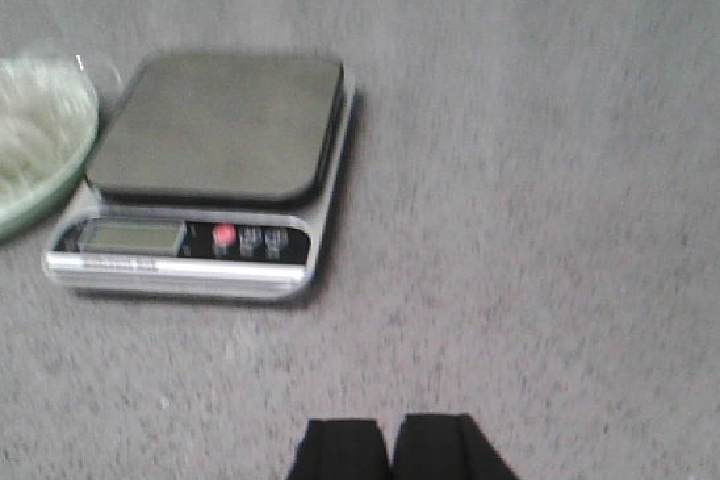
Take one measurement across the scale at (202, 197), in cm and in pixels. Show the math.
True size ≈ 14.2 cm
Edges: (86, 167), (336, 181)
Apparent size = √((336 - 86)² + (181 - 167)²) = 250 px
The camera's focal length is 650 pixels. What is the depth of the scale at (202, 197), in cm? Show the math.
Depth = focal length · true size / apparent size = 650 · 14.2 / 250 = 36.9 cm
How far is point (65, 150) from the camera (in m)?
0.402
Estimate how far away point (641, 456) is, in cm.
29.0
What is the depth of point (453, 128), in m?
0.437
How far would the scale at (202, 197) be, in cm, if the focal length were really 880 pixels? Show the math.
Depth = focal length · true size / apparent size = 880 · 14.2 / 250 = 50.0 cm
